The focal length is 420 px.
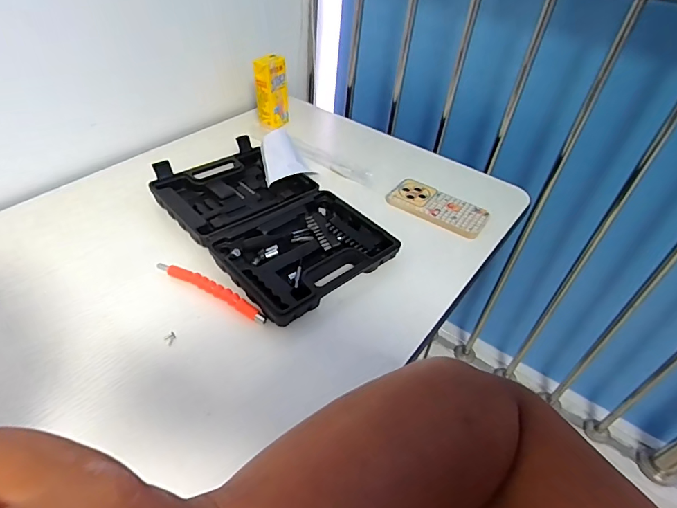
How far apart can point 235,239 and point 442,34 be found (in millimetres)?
645

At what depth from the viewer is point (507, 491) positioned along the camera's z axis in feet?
0.71

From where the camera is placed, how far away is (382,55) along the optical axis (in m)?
1.00

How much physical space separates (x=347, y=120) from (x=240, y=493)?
3.146 ft

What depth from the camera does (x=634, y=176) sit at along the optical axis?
0.75m

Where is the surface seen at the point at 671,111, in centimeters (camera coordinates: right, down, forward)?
(48.9, -20.9, 61.5)

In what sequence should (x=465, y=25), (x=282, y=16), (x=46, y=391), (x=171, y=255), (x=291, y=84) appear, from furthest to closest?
(x=291, y=84) > (x=282, y=16) > (x=465, y=25) > (x=171, y=255) > (x=46, y=391)

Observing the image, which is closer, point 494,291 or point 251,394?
point 251,394

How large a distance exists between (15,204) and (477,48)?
86.7 cm

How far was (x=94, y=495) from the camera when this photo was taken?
0.09 metres

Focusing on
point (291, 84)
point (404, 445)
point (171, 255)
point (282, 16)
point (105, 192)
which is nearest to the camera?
point (404, 445)

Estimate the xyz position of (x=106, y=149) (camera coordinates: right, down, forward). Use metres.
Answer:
(-0.411, -0.186, 0.740)

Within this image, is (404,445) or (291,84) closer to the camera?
(404,445)

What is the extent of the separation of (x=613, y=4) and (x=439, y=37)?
0.32 metres

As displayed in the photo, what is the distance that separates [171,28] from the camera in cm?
78.1

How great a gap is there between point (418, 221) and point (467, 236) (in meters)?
0.08

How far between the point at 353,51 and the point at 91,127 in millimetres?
584

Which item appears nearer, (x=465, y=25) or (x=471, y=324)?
(x=465, y=25)

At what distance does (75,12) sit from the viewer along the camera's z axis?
649 mm

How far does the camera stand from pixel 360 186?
0.73 meters

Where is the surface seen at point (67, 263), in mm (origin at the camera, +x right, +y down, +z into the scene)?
(-355, 12, 548)

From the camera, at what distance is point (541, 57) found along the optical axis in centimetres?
80.2

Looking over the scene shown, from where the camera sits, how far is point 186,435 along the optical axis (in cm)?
40.3
